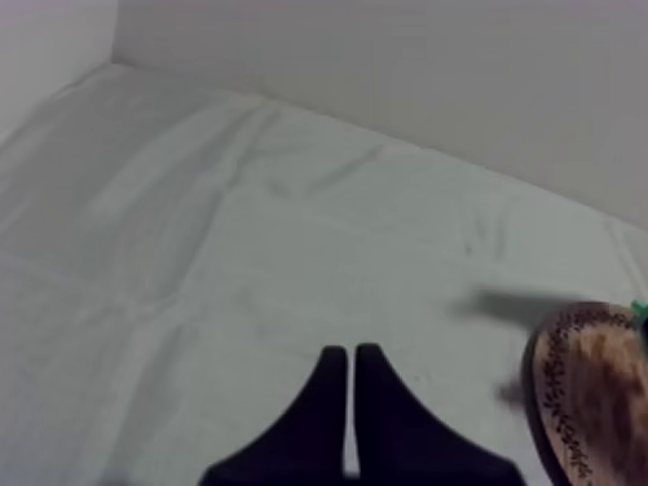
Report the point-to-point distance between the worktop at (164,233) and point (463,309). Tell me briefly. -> Estimated: 26.5 cm.
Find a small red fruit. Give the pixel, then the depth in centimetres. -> No small red fruit in view, so I can't say.
